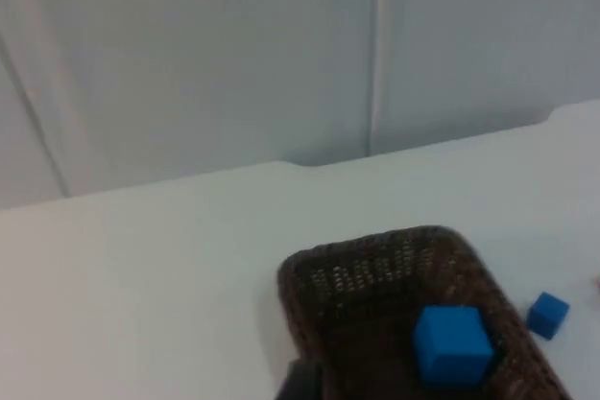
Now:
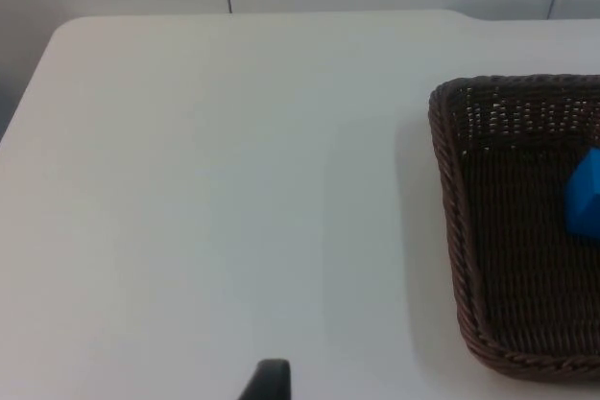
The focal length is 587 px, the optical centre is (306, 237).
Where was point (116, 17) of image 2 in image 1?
out of view
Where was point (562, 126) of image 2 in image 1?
[398, 273]
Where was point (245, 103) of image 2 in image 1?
[98, 299]
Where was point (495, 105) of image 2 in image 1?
[337, 268]
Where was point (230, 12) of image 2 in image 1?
[66, 197]
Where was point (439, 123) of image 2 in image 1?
[289, 305]
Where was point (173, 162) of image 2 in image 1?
[29, 388]
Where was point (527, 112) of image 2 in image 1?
[366, 269]
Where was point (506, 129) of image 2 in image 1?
[352, 286]
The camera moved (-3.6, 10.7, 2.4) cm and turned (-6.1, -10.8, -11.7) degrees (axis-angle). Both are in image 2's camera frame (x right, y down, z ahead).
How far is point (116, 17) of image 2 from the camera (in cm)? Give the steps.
Match in image 1: out of view, so can't triangulate
Estimated depth ≈ 74.2 cm
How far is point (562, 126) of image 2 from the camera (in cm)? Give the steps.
Match in image 1: (398, 273)
Lens distortion: small
Without the rotation = (398, 273) rotated by (6.1, 10.8, 11.7) degrees = (512, 241)
Disparity in y = 241 − 126 = 115 px
Pixels from centre = 241 − 237 = 4 px
Depth = (focal length × move down − pixels from centre × move ahead) ÷ disparity = (587 × 10.7 − 4 × 2.4) ÷ 115 = (6280.9 − 9.6) ÷ 115 = 6271.3 ÷ 115 = 54.5 cm
